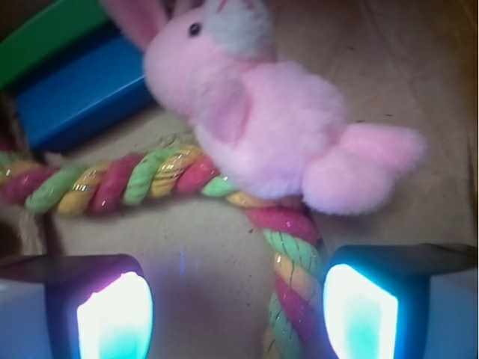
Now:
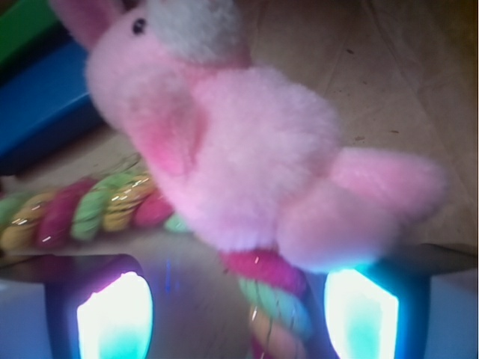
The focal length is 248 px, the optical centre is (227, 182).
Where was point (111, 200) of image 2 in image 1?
[161, 169]
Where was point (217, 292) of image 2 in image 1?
[243, 249]
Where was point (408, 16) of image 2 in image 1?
[401, 18]
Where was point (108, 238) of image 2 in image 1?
[150, 205]
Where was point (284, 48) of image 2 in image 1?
[297, 44]
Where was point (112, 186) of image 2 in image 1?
[159, 158]
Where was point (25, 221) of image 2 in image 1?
[85, 186]
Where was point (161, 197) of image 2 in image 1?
[202, 165]
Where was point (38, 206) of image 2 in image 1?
[95, 175]
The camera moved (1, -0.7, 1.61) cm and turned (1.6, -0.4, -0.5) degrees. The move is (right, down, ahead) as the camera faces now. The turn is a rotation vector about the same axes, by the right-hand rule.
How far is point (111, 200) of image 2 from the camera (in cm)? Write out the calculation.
Match in image 1: (161, 169)
Lens distortion: small
Without the rotation = (161, 169) rotated by (-1.6, 0.4, 0.5) degrees = (163, 175)
Parallax in x = 163 − 111 = 52 px
Pixels from centre = 163 − 227 = -64 px
Depth = (focal length × move right − pixels from centre × move ahead) / parallax = (248 × 1 − (-64) × 1.61) / 52 = (248 − (-103.04)) / 52 = 351.04 / 52 = 6.8 cm
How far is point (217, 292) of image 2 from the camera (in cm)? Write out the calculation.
Match in image 1: (243, 249)
Lens distortion: small
Without the rotation = (243, 249) rotated by (-1.6, 0.4, 0.5) degrees = (244, 257)
Parallax in y = 257 − 292 = -35 px
Pixels from centre = 257 − 182 = 75 px
Depth = (focal length × move down − pixels from centre × move ahead) / parallax = (248 × (-0.7) − 75 × 1.61) / (-35) = (-173.6 − 120.75) / (-35) = -294.35 / (-35) = 8.4 cm
